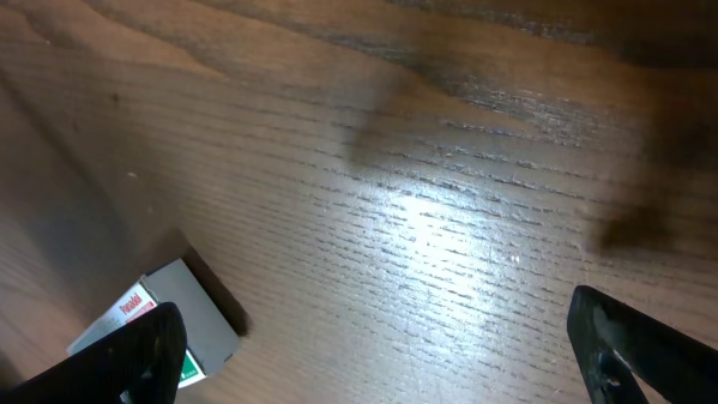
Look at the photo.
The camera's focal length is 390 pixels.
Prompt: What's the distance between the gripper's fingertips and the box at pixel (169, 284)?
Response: 4.9 inches

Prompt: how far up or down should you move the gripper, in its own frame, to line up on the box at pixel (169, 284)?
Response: down: 1.7 inches

